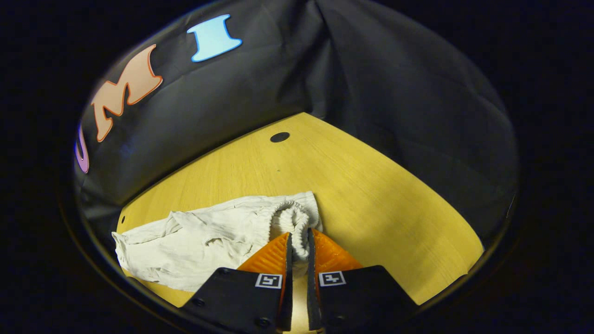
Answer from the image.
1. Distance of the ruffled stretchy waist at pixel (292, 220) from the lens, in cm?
14.4cm
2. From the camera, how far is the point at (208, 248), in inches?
5.8in
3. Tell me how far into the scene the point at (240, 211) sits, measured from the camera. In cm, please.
18.5cm
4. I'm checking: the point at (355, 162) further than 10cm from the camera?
yes
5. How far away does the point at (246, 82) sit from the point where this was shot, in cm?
32.8cm
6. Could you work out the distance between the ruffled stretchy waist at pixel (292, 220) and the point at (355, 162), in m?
0.164m
